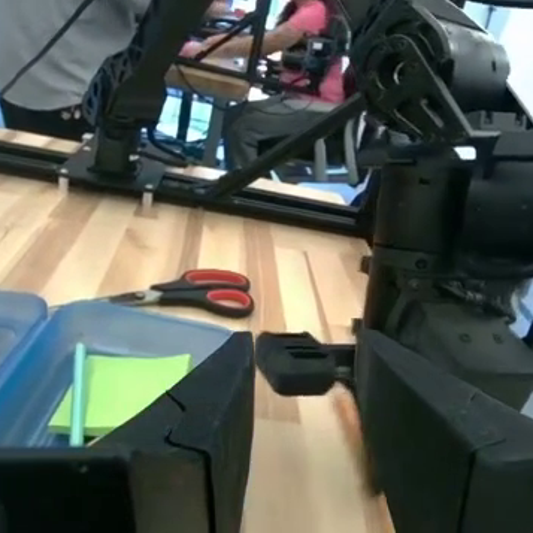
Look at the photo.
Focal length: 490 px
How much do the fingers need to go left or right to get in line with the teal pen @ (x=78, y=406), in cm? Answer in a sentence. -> To line the gripper up with the teal pen @ (x=78, y=406), it needs to move 12.0 cm left.
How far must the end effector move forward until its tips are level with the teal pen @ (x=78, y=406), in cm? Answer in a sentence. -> The gripper's remaining advance to be level with the teal pen @ (x=78, y=406) is 14.8 cm.
